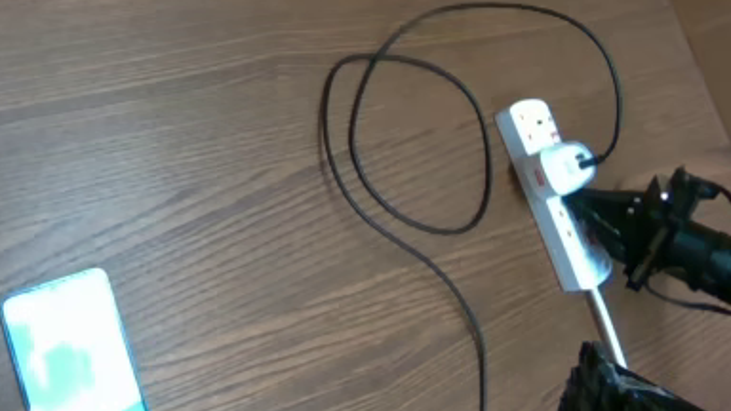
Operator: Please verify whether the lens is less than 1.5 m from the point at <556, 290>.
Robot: Yes.
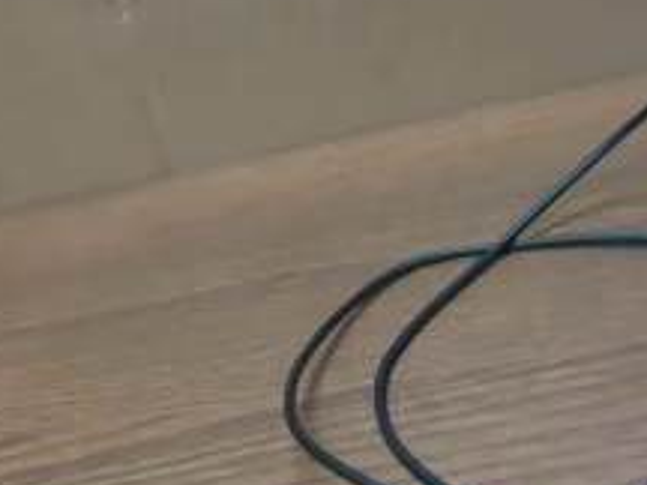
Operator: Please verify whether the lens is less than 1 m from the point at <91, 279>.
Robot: Yes.
